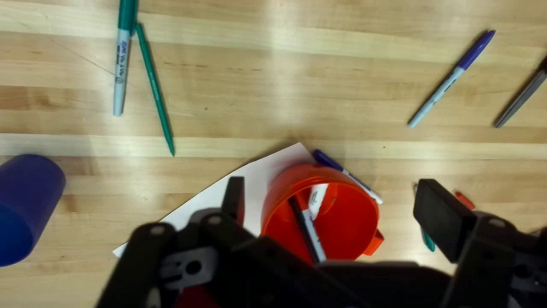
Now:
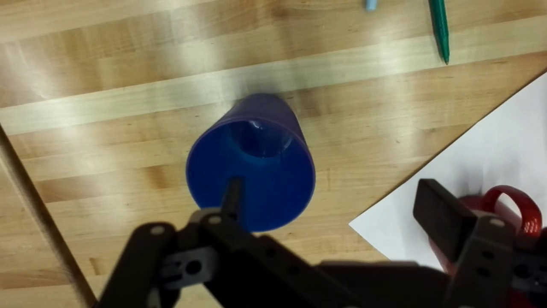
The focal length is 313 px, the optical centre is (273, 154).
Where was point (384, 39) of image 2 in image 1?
[131, 134]
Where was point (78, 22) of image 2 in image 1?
out of view
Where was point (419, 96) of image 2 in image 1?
[158, 172]
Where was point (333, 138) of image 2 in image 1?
[95, 192]
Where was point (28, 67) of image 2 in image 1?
out of view
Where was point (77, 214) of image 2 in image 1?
out of view
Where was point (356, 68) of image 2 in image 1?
[111, 148]
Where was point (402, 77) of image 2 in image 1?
[145, 159]
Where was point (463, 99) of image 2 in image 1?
[188, 178]
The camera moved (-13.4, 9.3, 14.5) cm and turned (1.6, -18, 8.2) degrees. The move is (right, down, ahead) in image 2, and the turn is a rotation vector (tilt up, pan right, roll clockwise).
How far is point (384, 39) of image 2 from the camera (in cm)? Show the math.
In image 1: (131, 134)
Lens distortion: small
With the camera's turn undone = (131, 134) rotated by (-1.6, 18, -8.2) degrees = (237, 156)
Parallax in x = 237 - 384 = -147 px
Pixels from centre = 237 - 273 = -36 px
Depth = (focal length * move right - pixels from centre * move ahead) / parallax = (313 * (-13.4) - (-36) * 14.5) / (-147) = (-4194.2 - (-522)) / (-147) = -3672.2 / (-147) = 25.0 cm
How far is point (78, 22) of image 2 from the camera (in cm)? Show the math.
In image 1: out of view, so can't triangulate
Depth: about 25.3 cm
